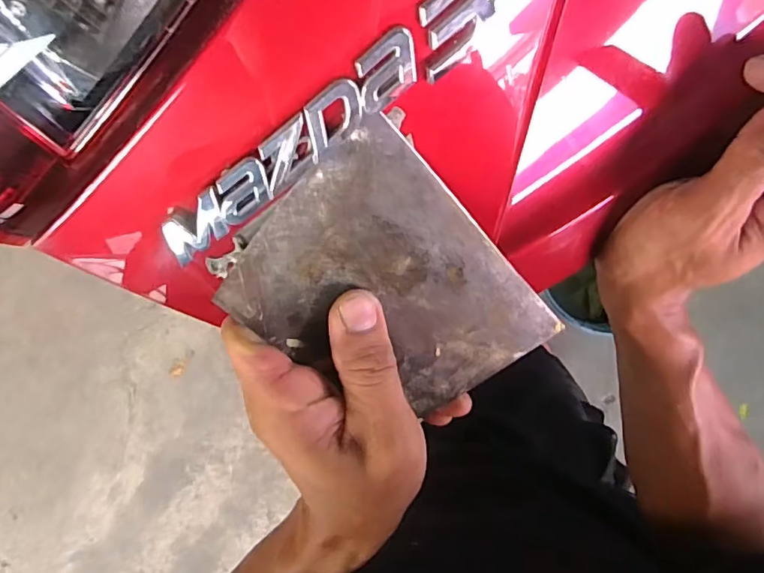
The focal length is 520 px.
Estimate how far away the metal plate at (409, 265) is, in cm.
22.7
